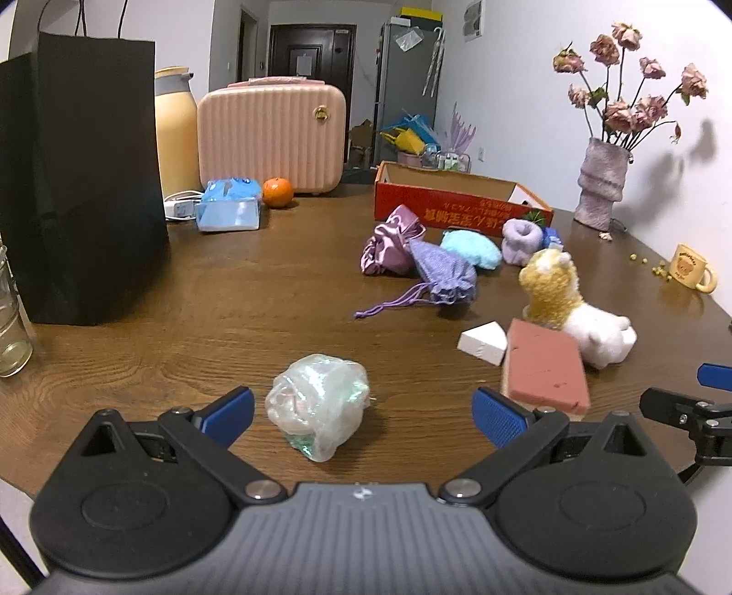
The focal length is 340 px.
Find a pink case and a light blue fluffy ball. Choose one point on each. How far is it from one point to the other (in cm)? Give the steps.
Pink case: at (260, 129), depth ≈ 58.4 cm
Light blue fluffy ball: at (474, 246), depth ≈ 43.8 cm
Difference in the image plane ≈ 43.9 cm
Depth difference = 58.4 - 43.8 = 14.6 cm
Straight-line distance = sqrt(difference in the image plane^2 + depth difference^2) = sqrt(43.9^2 + 14.6^2) = 46.3 cm
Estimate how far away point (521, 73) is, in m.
1.34
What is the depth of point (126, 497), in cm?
4.6
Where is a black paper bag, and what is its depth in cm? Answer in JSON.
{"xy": [82, 215], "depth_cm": 26.2}
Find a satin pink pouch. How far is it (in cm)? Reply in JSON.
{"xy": [387, 251], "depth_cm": 40.3}
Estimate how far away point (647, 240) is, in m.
0.74
